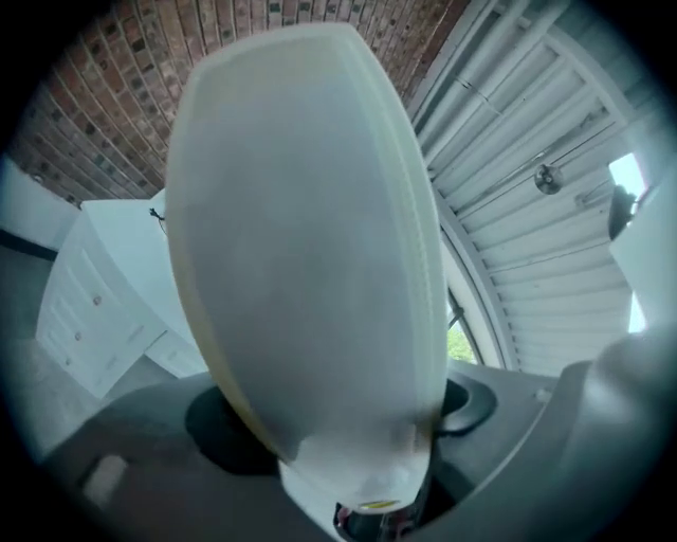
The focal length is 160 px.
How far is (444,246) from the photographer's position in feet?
5.121

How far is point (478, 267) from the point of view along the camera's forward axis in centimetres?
143.3

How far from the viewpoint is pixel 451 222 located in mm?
1487

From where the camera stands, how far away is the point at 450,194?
1.459 m

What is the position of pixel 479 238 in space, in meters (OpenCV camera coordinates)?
(1.515, -0.376, 1.406)

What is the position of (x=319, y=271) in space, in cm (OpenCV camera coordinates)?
(-0.6, 0.0, 4.8)

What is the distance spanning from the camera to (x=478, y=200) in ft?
4.001

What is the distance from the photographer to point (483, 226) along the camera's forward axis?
1.305 metres

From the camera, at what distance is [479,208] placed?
123.9 cm

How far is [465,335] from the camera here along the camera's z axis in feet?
5.413

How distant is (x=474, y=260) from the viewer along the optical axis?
1444 millimetres

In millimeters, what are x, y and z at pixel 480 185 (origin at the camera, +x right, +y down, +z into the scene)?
(1329, -833, 1118)
